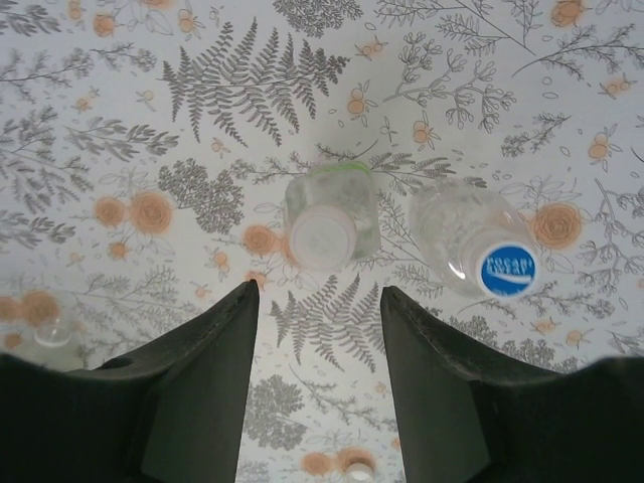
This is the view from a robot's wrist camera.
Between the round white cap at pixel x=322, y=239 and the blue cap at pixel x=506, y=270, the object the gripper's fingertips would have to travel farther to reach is the blue cap.
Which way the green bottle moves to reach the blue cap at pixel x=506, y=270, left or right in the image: right.
